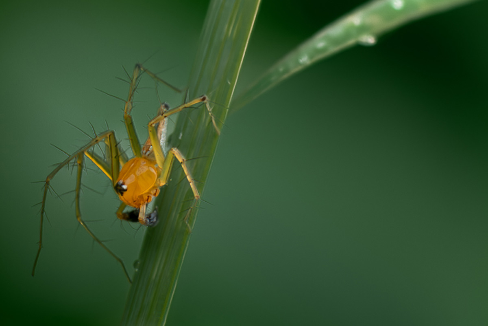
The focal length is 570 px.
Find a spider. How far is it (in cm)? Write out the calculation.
Location: (131, 170)
Edges: (33, 274), (202, 95)
Size in pixels = √((202 − 33)² + (274 − 95)²) = 246 px
True size ≈ 1.3 cm
Distance = focal length × true size / size in pixels = 570 × 1.3 / 246 = 3.0 cm
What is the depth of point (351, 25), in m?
0.019
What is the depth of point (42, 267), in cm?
4.0
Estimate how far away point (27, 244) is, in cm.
4.1
